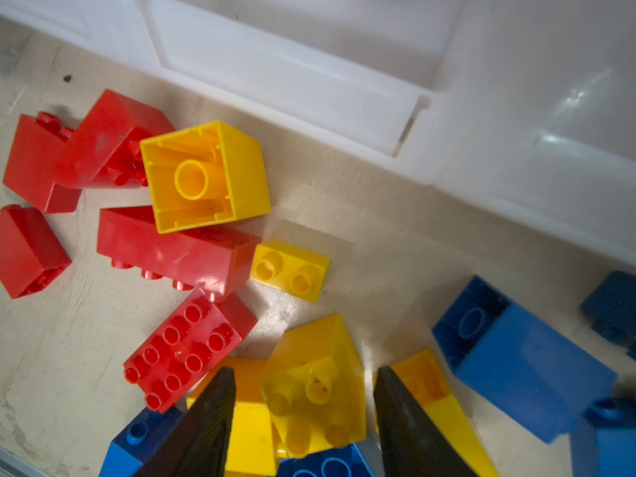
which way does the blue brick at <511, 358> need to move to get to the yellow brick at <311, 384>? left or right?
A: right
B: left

B

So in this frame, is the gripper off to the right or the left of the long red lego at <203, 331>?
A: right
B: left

A

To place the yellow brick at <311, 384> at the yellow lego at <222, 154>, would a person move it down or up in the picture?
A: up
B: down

A

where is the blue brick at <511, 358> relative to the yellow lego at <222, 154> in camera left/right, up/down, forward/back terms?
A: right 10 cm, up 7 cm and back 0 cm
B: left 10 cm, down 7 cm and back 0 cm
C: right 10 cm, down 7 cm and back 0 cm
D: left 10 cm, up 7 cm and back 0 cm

C

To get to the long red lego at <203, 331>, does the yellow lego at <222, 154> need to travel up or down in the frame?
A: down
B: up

A

